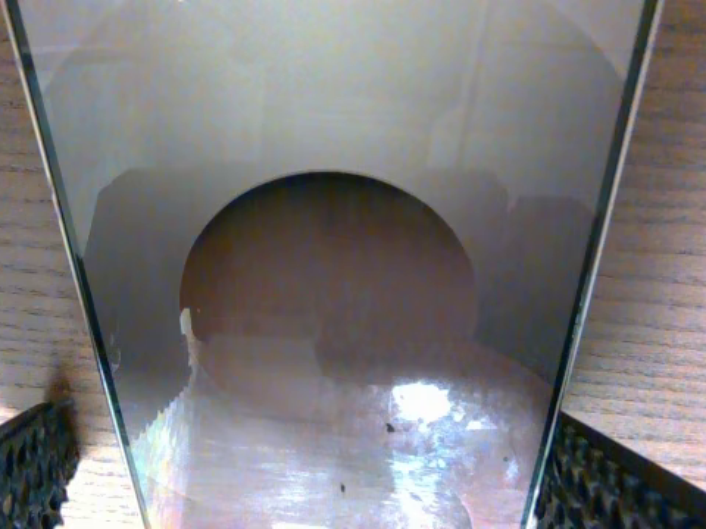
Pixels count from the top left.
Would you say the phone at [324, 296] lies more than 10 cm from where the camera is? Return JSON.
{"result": false}
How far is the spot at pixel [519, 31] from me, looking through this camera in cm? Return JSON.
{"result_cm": 6.8}
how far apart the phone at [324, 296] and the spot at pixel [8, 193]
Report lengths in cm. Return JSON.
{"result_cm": 5.5}
